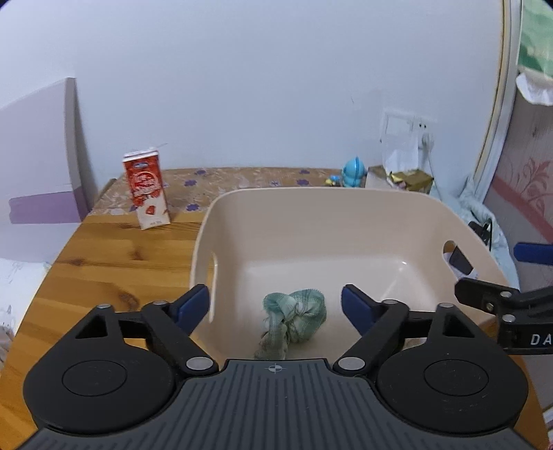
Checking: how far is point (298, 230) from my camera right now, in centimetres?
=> around 33.4cm
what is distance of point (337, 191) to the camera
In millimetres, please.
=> around 308mm
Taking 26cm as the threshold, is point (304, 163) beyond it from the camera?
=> yes
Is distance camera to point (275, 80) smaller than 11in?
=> no
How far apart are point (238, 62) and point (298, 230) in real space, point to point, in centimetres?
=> around 40.8cm
